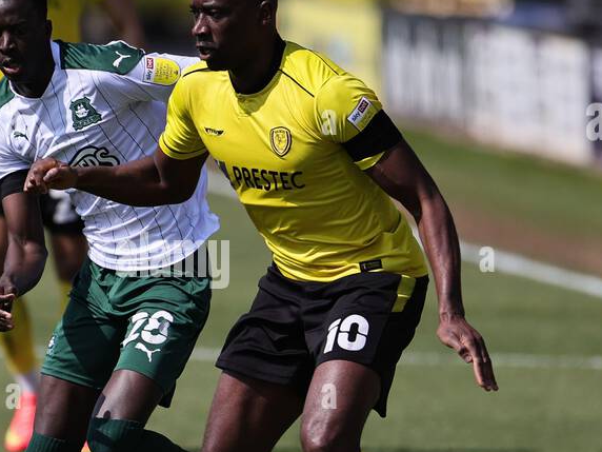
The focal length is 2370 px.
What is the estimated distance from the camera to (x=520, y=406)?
12.7 metres

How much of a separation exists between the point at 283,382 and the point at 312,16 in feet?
80.6

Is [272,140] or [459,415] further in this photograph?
[459,415]

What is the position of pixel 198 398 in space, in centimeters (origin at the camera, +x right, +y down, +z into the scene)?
(-55, 93, 1273)

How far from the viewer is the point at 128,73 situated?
8.18 metres

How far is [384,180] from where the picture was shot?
715cm

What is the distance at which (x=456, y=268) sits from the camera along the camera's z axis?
7011 mm

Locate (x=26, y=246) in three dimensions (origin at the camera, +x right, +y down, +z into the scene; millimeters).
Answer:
(-912, 66, 7863)

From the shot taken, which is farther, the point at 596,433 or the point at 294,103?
the point at 596,433

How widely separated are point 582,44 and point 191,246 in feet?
54.4

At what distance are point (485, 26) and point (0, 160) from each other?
19142mm

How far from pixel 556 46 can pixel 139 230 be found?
17.3 metres

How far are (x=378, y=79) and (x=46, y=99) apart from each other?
21399 millimetres

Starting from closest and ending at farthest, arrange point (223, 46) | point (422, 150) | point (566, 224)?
point (223, 46) → point (566, 224) → point (422, 150)

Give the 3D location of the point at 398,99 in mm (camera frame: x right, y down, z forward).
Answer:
(1189, -1544, 29211)

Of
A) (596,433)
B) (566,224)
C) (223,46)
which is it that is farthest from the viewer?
(566,224)

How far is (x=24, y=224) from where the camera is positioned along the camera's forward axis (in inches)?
311

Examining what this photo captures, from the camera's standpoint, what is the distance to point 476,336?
22.4ft

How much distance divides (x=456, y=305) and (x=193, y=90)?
1142mm

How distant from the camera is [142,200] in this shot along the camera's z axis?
7.72 meters

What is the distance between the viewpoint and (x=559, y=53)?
25074mm

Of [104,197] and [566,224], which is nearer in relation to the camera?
[104,197]

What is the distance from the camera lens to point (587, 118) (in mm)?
24640
